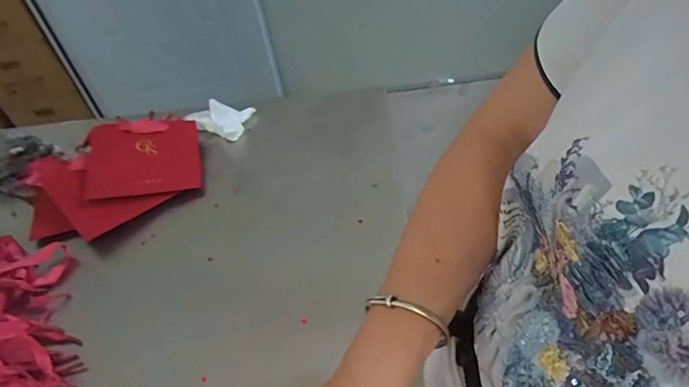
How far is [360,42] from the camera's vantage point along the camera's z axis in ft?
1.746

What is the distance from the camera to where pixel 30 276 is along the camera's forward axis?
541 millimetres

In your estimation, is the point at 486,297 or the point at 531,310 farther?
the point at 486,297

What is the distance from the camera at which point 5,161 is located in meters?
0.691

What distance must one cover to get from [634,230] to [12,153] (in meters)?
0.797

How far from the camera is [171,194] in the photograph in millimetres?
627

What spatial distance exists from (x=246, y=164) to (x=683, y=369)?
23.11 inches

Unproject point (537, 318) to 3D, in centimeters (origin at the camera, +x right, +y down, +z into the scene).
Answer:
(10.6, 6.8, 25.3)

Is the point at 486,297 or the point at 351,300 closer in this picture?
the point at 486,297

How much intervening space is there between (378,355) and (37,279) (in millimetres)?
461

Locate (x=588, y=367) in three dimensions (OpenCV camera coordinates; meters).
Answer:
(0.113, 0.081, 0.213)

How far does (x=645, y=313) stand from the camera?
17.8 cm

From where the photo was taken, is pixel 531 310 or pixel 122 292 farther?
pixel 122 292

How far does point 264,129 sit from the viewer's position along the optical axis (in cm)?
74.8

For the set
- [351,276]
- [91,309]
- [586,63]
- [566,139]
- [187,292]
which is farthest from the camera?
[351,276]

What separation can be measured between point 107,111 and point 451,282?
230.0 centimetres

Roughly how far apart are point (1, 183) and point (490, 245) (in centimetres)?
70.9

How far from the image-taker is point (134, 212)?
60.7cm

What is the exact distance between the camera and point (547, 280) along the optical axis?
25.8cm

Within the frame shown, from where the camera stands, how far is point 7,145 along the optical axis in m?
0.698

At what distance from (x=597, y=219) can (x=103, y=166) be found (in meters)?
0.633

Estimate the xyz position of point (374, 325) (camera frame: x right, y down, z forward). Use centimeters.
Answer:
(1.8, 8.1, 28.7)

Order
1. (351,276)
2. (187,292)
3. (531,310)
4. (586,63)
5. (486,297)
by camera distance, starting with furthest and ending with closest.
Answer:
(351,276), (187,292), (486,297), (531,310), (586,63)
